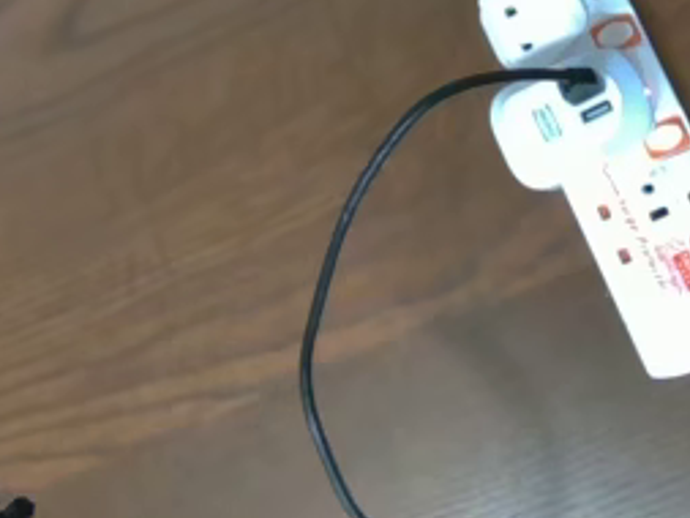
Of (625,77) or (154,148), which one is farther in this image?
(154,148)

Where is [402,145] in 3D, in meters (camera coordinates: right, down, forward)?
(0.031, -0.060, 0.467)

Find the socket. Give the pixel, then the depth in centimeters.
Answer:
(645, 219), 39.8 centimeters

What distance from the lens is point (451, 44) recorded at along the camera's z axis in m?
0.456

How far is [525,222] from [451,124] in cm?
6.4

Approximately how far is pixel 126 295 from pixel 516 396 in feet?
0.767

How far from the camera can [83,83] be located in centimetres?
54.1

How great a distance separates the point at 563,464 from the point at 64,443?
29.5 cm

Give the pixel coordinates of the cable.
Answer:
(309, 344)

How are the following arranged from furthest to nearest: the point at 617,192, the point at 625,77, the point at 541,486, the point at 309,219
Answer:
the point at 309,219, the point at 541,486, the point at 617,192, the point at 625,77

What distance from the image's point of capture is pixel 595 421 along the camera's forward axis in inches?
16.99

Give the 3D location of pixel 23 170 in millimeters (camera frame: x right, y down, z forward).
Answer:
(-194, -55, 557)

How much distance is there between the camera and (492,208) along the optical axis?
1.475ft

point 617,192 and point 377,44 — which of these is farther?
point 377,44

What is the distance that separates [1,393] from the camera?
0.563 metres

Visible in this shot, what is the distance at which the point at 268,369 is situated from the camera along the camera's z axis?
49.7 cm

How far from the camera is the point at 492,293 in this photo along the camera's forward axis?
45.0cm

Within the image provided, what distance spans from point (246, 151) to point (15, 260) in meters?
0.168

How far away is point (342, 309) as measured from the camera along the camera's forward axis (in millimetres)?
481
